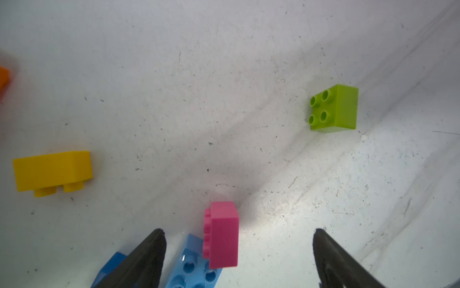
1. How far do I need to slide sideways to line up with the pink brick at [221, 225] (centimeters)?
1.1 to the left
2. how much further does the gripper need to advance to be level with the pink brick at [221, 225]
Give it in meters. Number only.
0.010
